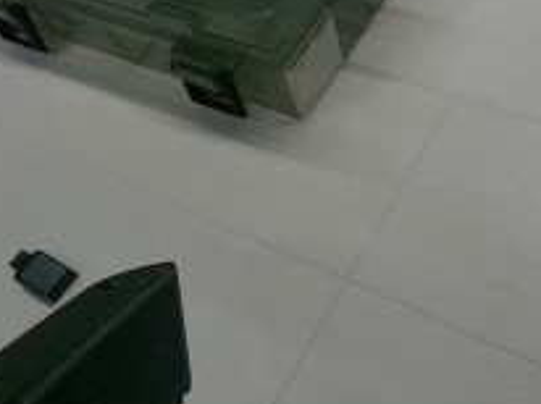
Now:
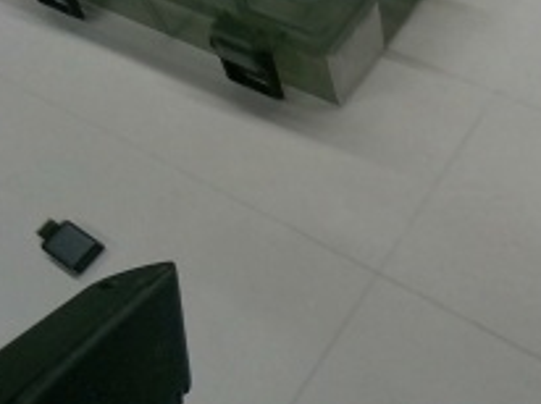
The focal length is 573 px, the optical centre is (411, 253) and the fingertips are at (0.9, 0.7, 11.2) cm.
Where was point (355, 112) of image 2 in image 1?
[317, 124]
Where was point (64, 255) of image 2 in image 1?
[37, 284]
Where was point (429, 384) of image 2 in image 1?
[405, 384]
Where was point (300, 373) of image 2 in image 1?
[278, 381]
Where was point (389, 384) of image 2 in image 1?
[366, 386]
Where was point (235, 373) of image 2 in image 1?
[213, 385]
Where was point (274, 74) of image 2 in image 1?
[236, 93]
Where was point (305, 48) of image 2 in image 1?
[263, 65]
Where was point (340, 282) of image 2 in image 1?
[310, 290]
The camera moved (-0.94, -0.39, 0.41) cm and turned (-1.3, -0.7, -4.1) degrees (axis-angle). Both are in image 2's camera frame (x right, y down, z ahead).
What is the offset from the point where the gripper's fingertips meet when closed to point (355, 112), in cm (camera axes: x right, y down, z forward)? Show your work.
Same point in image 1: (317, 124)
Lens distortion: small
Without the rotation = (317, 124) rotated by (1.3, 0.7, 4.1) degrees = (334, 104)
Parallax in x = 334 - 355 = -21 px
Pixels from centre = 334 - 411 = -77 px
Depth = (focal length * move right - pixels from centre * move ahead) / parallax = (573 * (-0.94) - (-77) * 0.41) / (-21) = (-538.62 - (-31.57)) / (-21) = -507.05 / (-21) = 24.1 cm
Right of the camera = (x - centre x) * depth / focal length = (355 - 411) * 24.1 / 573 = -2.4 cm
Down from the camera = (y - centre y) * depth / focal length = (112 - 253) * 24.1 / 573 = -5.9 cm
From the fingertips = (right, down, depth) - fingertips = (-2.4, -5.9, 24.1) - (0.9, 0.7, 11.2) = (-3.3, -6.6, 12.9) cm
Would closing now pinch that exact spot? no
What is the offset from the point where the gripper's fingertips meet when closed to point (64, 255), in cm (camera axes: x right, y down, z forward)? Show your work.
Same point in image 1: (37, 284)
Lens distortion: small
Without the rotation = (37, 284) rotated by (1.3, 0.7, 4.1) degrees = (46, 244)
Parallax in x = 46 - 64 = -18 px
Pixels from centre = 46 - 411 = -365 px
Depth = (focal length * move right - pixels from centre * move ahead) / parallax = (573 * (-0.94) - (-365) * 0.41) / (-18) = (-538.62 - (-149.65)) / (-18) = -388.97 / (-18) = 21.6 cm
Right of the camera = (x - centre x) * depth / focal length = (64 - 411) * 21.6 / 573 = -13.1 cm
Down from the camera = (y - centre y) * depth / focal length = (255 - 253) * 21.6 / 573 = 0.1 cm
From the fingertips = (right, down, depth) - fingertips = (-13.1, 0.1, 21.6) - (0.9, 0.7, 11.2) = (-14.0, -0.6, 10.4) cm
Would closing now pinch that exact spot? no
